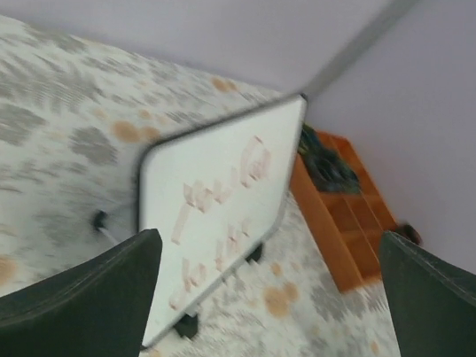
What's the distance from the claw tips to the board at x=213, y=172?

The board at x=213, y=172 is 210 mm away.

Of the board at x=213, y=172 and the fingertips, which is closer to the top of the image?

The board at x=213, y=172 is nearer the top of the image than the fingertips.

